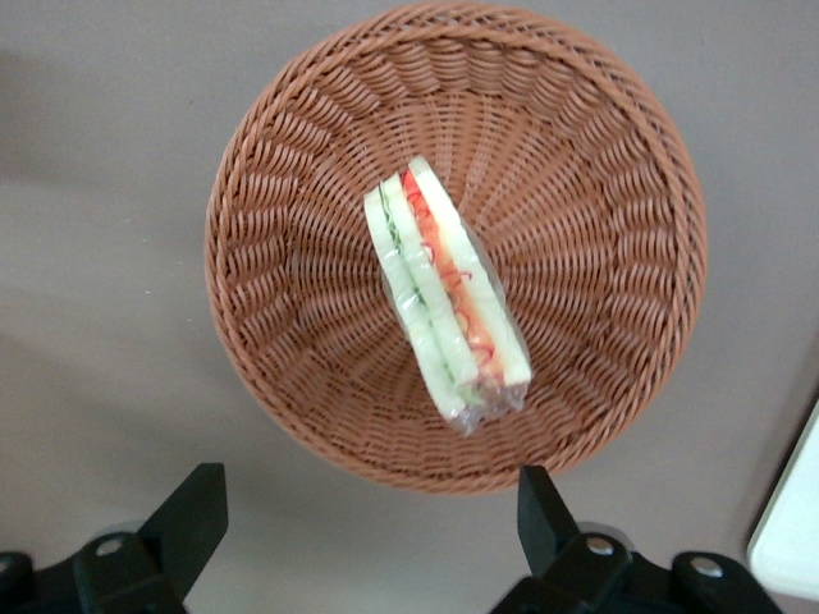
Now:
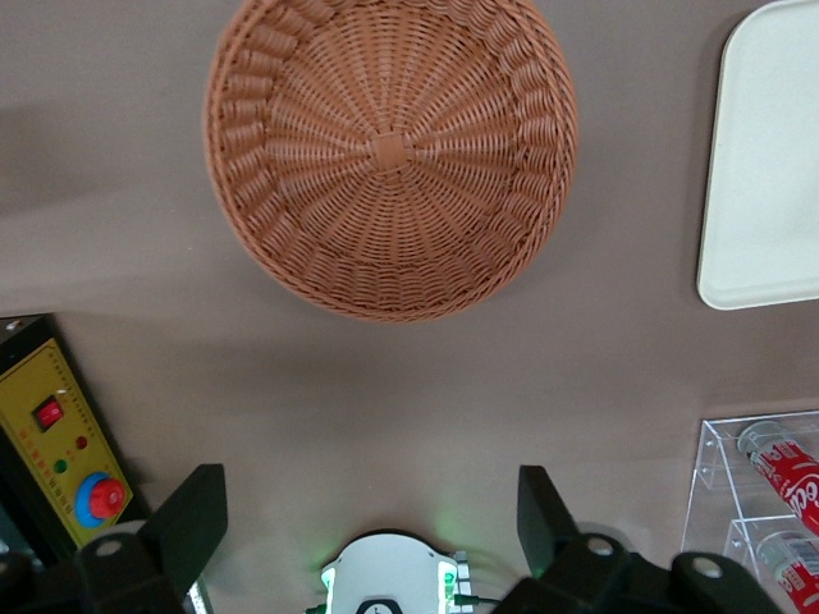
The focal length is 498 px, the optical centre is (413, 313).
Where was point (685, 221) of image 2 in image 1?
[761, 470]
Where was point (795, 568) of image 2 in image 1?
out of view
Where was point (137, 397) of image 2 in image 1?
[0, 447]
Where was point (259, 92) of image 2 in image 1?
[309, 143]
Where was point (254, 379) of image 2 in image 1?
[164, 475]
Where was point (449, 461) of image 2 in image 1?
out of view
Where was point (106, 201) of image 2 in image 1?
[64, 199]
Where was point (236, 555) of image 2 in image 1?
out of view
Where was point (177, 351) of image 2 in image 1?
[78, 408]
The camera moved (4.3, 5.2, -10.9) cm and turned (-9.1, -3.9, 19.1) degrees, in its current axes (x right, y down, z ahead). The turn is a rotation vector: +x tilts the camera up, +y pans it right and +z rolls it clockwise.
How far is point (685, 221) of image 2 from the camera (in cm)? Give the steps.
In image 1: (761, 470)
Lens distortion: small
Without the rotation = (761, 470) rotated by (9.1, 3.9, -19.1) degrees = (827, 263)
Disparity in x = 827 - 685 = 142 px
Pixels from centre = 827 - 413 = 414 px
Depth = (focal length × move right - pixels from centre × move ahead) / disparity = (498 × 4.3 - 414 × (-10.9)) / 142 = (2141.4 - (-4512.6)) / 142 = 6654 / 142 = 46.9 cm
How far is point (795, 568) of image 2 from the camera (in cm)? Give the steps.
In image 1: out of view, so can't triangulate
Depth ≈ 49.8 cm
